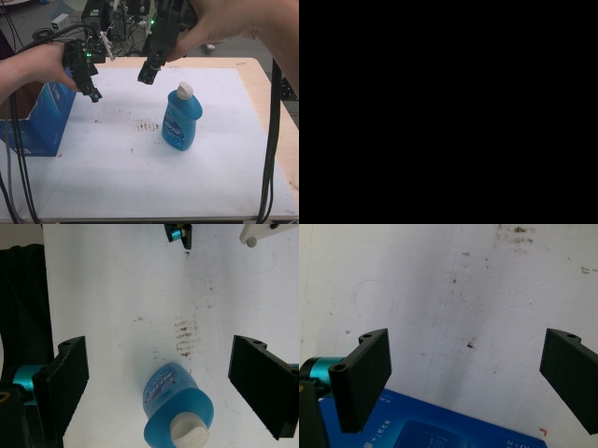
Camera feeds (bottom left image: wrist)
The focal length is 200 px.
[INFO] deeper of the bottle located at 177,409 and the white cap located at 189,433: the bottle
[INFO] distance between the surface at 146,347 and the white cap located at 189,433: 211 mm
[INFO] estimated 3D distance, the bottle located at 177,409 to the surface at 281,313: 292 mm
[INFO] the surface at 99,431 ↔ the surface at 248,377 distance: 343 mm
